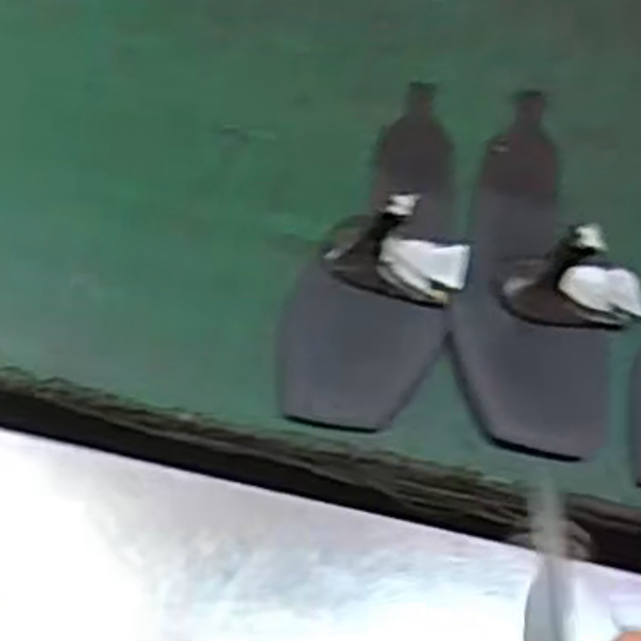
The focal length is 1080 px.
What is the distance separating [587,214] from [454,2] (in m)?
0.181

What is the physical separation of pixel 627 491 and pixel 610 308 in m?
0.104

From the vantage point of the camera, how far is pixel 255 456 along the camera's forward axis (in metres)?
0.508

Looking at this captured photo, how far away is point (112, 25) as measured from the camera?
654 mm

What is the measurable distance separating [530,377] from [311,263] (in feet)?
0.415

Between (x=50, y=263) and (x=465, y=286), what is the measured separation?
0.703 feet

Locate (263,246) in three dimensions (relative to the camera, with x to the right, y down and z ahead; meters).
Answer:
(-0.030, -0.039, 0.582)

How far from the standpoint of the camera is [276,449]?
0.513m

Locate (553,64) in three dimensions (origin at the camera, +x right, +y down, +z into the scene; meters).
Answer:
(0.140, -0.153, 0.688)

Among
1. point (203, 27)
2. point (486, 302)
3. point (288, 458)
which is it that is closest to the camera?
point (288, 458)

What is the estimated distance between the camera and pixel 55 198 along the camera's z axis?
1.928 ft

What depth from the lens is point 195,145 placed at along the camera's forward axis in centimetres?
61.3

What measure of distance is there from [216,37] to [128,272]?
0.170 meters

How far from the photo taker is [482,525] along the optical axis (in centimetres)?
51.2

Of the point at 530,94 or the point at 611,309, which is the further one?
the point at 530,94

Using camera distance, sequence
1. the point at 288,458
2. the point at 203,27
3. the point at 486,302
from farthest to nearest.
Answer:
the point at 203,27
the point at 486,302
the point at 288,458

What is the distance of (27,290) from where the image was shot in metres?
0.554

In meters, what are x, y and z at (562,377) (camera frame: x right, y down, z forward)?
(0.120, 0.029, 0.549)

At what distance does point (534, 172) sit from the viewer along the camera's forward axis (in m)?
0.632

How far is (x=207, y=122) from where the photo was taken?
62.2cm

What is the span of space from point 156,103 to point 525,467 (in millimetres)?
291

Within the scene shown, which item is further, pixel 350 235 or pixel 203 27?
pixel 203 27

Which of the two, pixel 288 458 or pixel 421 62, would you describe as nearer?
pixel 288 458
